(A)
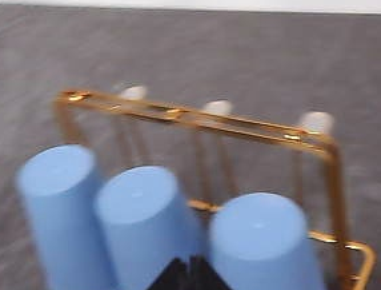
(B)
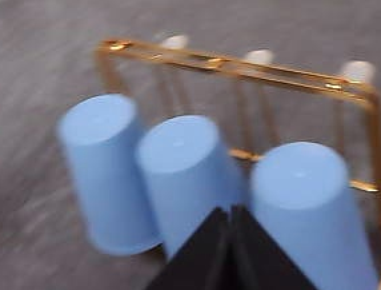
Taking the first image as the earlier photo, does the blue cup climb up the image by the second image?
yes
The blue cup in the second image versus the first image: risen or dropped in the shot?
risen
